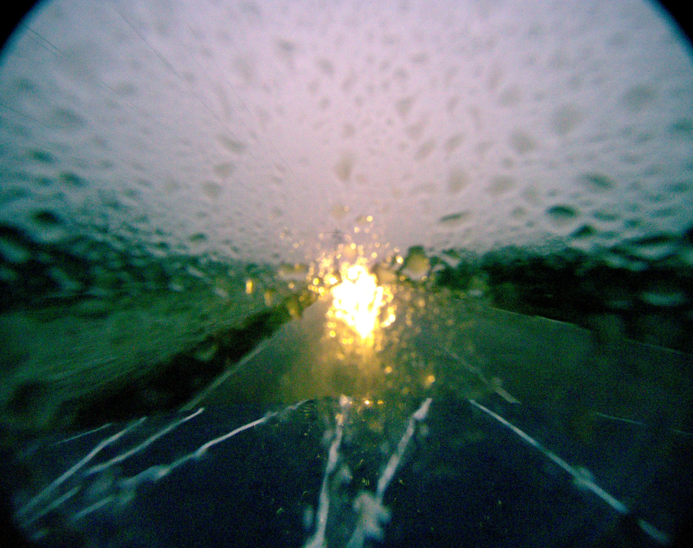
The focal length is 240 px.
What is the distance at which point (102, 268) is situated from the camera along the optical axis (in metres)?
53.9

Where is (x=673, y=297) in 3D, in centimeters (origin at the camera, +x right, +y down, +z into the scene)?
(1622, 103, 1214)

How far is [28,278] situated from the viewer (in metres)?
40.0

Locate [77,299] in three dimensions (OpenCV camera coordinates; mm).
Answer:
(-51458, 4404, 46283)

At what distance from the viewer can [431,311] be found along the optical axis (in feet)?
33.7

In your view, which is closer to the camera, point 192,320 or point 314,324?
point 314,324

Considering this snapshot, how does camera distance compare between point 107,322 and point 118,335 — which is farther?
point 107,322

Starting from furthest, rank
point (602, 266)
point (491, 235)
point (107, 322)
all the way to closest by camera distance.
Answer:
1. point (107, 322)
2. point (602, 266)
3. point (491, 235)

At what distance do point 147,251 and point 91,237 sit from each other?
10868 millimetres

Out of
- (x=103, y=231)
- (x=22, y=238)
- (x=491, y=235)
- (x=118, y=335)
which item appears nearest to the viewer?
(x=491, y=235)

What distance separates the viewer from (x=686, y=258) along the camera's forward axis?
43.9 ft

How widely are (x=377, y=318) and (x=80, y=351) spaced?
1952 cm

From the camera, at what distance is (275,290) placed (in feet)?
220

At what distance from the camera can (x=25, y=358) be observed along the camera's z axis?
14.4 meters

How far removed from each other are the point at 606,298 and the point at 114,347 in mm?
31860

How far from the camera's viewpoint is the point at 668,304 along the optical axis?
11978mm

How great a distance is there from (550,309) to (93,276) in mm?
75710

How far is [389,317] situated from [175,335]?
61.9ft

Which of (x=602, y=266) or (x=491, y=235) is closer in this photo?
(x=491, y=235)

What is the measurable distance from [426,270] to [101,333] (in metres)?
42.1

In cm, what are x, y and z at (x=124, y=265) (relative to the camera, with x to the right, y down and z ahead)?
(-5103, -255, 5563)

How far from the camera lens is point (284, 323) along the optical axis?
28.0 feet

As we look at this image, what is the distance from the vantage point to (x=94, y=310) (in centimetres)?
3308
